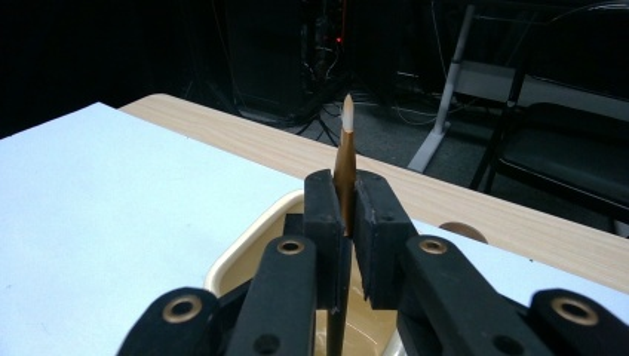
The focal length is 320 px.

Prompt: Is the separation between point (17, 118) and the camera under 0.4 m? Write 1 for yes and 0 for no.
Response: 0

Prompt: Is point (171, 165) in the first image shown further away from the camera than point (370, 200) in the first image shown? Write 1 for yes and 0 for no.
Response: 1

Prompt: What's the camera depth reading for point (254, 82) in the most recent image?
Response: About 1.60 m

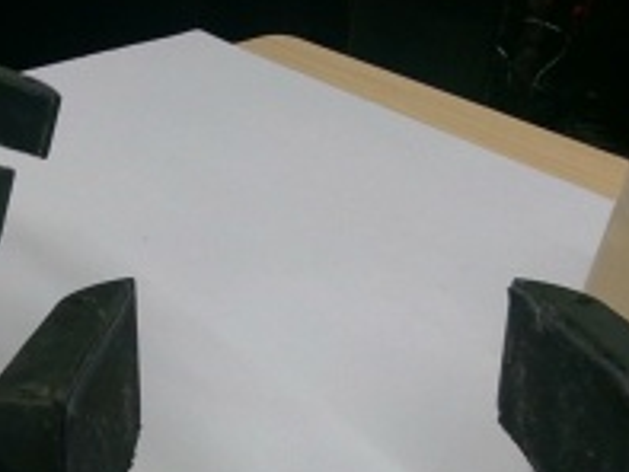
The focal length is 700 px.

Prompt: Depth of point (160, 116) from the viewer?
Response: About 0.48 m

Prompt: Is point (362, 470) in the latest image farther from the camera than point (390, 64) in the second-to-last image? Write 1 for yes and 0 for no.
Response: 0

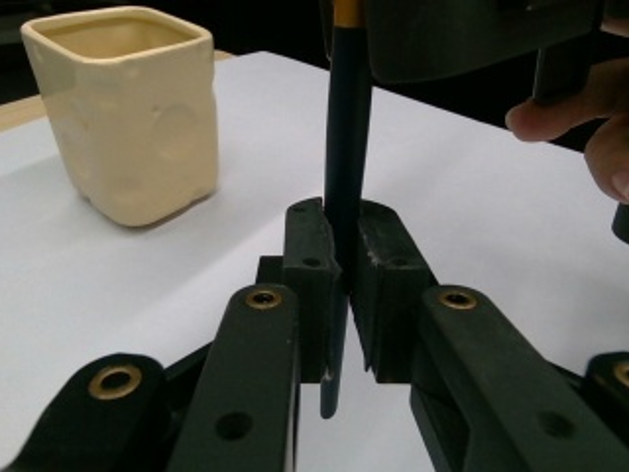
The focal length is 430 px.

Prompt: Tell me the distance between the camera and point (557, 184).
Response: About 0.37 m

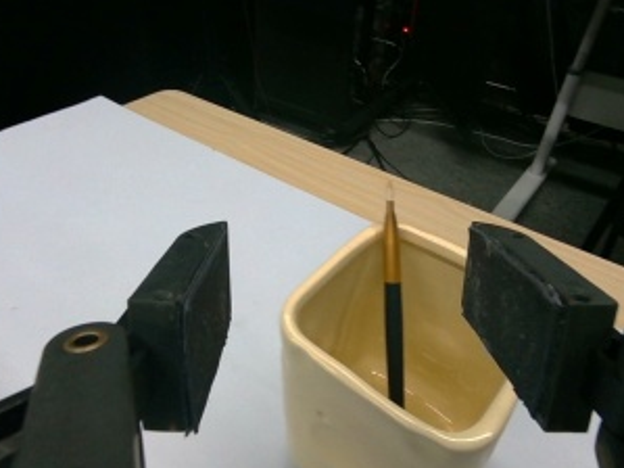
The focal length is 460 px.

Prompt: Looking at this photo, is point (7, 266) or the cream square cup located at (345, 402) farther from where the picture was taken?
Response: Point (7, 266)

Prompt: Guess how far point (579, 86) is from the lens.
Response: About 1.36 m

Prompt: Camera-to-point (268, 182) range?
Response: About 0.42 m

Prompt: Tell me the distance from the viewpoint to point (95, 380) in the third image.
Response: About 0.06 m

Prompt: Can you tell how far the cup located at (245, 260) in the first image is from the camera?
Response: About 0.15 m

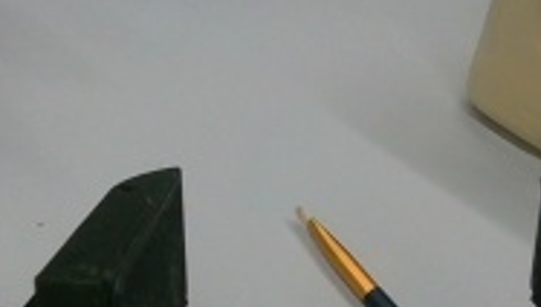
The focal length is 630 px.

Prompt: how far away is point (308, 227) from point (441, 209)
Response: About 0.06 m

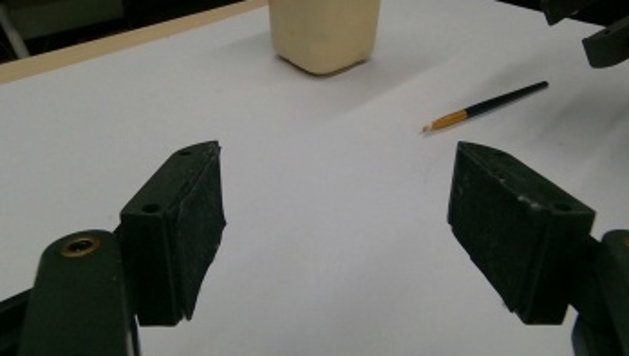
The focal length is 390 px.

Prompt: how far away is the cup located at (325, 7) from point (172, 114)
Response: About 0.15 m

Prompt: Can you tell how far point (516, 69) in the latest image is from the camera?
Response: About 0.38 m

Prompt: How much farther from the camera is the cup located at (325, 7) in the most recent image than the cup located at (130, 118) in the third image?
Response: 0.09 m

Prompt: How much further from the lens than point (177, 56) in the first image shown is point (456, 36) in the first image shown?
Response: About 0.22 m

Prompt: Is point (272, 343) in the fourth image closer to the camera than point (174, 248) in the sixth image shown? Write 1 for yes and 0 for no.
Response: 0

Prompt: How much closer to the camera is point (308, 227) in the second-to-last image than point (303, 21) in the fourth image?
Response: 1.25 m

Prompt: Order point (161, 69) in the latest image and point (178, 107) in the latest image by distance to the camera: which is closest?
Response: Point (178, 107) in the latest image

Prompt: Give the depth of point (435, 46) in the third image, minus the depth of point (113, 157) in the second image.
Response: -0.36 m

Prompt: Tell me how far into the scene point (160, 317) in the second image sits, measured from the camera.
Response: About 0.30 m

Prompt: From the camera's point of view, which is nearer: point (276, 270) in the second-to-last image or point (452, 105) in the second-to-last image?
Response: Point (276, 270) in the second-to-last image

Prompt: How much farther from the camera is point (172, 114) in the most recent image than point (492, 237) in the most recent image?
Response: About 0.23 m

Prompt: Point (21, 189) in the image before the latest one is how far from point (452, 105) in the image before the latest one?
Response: About 0.19 m

